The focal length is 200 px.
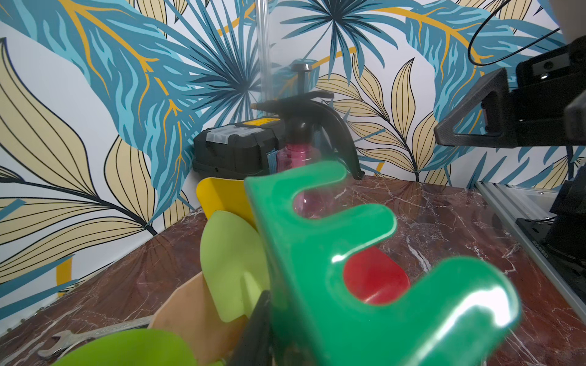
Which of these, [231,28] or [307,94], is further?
[231,28]

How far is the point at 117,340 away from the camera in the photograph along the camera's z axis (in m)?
0.123

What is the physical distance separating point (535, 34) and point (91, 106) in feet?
3.155

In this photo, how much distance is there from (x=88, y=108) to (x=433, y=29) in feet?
2.650

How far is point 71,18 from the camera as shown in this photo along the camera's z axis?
322 mm

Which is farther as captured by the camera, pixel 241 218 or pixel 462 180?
pixel 462 180

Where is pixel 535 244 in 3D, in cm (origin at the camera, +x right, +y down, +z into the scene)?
(46.9, 11.2, 39.4)

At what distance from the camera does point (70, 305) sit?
1.005 feet

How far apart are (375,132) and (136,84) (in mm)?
677

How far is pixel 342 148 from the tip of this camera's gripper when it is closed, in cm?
25.6

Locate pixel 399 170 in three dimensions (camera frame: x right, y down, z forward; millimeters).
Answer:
(382, -37, 734)

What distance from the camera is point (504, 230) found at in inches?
17.35

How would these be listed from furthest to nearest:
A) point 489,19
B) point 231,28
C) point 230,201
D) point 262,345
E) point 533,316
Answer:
point 231,28
point 489,19
point 533,316
point 230,201
point 262,345

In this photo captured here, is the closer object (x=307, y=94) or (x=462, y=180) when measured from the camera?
(x=307, y=94)

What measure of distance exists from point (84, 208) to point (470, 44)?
91.8cm

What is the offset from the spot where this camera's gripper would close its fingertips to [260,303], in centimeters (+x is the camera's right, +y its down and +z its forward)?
(-1.3, -0.4, -1.2)

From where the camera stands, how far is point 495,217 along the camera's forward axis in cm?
48.3

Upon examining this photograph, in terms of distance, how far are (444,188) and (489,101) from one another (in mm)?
522

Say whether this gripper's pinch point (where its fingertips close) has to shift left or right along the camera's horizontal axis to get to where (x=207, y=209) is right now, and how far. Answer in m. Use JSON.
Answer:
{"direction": "left", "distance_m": 0.079}

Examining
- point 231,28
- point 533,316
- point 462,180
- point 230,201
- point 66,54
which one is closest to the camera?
point 230,201

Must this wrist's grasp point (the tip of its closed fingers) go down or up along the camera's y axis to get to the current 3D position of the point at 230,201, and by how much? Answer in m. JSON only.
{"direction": "up", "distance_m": 0.034}

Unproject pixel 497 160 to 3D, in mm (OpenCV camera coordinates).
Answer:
(611, -60, 610)

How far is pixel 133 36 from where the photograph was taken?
0.400 metres

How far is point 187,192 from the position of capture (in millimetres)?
553

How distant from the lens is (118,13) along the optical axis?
374 mm

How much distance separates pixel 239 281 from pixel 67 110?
39.1 cm

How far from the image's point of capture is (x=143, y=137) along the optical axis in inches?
17.25
